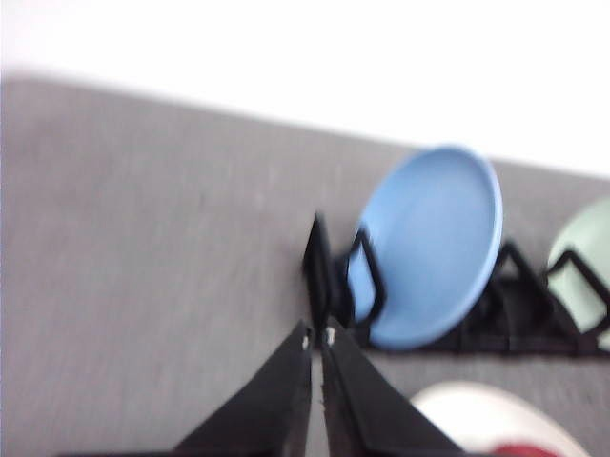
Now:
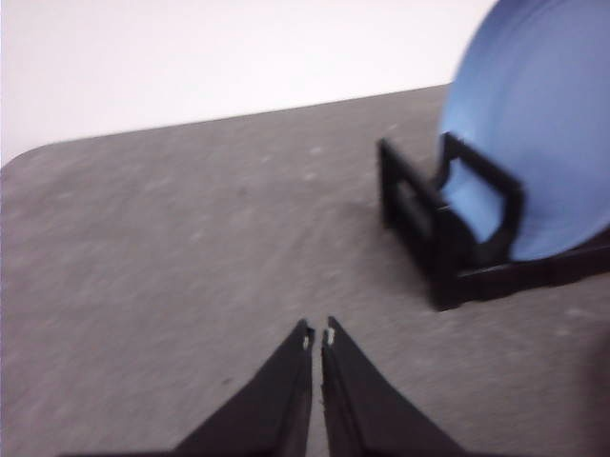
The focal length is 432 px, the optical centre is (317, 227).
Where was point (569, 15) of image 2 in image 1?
[458, 191]
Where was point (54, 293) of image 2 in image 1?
[34, 252]
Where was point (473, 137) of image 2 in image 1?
[381, 230]
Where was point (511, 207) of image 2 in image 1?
[377, 304]
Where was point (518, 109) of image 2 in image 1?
[412, 228]
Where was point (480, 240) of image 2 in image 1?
[356, 312]
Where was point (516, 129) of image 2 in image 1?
[406, 241]
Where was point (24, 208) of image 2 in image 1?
[6, 149]
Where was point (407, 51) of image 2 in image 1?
[372, 109]
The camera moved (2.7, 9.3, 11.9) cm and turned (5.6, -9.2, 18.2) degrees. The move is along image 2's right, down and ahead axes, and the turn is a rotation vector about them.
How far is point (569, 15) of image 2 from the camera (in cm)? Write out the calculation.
Match in image 1: (458, 191)
Lens distortion: small
Corrected for the turn = (458, 191) rotated by (-5.6, 9.2, -18.2) degrees = (524, 176)
Disparity in y = 176 - 15 = 161 px
Pixels from centre = 176 - 227 = -51 px
Depth = (focal length × move down - pixels from centre × move ahead) / disparity = (432 × 9.3 - (-51) × 11.9) / 161 = (4017.6 - (-606.9)) / 161 = 4624.5 / 161 = 28.7 cm
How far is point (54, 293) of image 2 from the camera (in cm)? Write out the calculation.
Match in image 1: (34, 252)
Lens distortion: small
Corrected for the turn = (34, 252) rotated by (-5.6, 9.2, -18.2) degrees = (145, 362)
Disparity in x = 145 - 54 = 91 px
Pixels from centre = 145 - 317 = -172 px
Depth = (focal length × move right - pixels from centre × move ahead) / disparity = (432 × 2.7 - (-172) × 11.9) / 91 = (1166.4 - (-2046.8)) / 91 = 3213.2 / 91 = 35.3 cm
